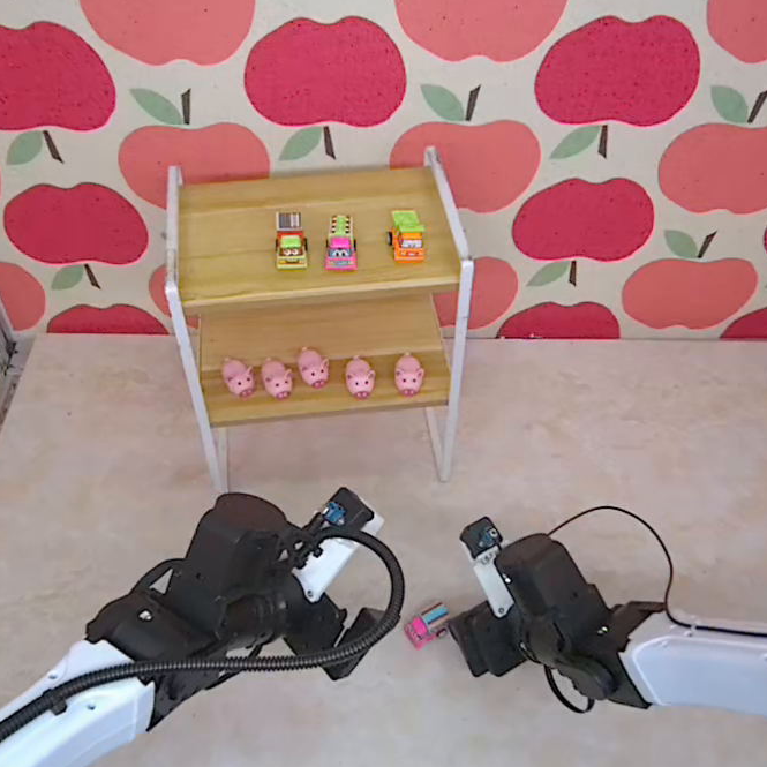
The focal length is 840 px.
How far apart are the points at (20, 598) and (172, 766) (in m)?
0.277
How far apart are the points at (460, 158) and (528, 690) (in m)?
0.636
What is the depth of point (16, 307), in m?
1.225
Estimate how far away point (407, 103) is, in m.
1.006
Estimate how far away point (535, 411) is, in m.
1.159
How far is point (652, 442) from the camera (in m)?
1.128
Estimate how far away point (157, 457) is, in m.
1.106
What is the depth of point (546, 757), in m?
0.862
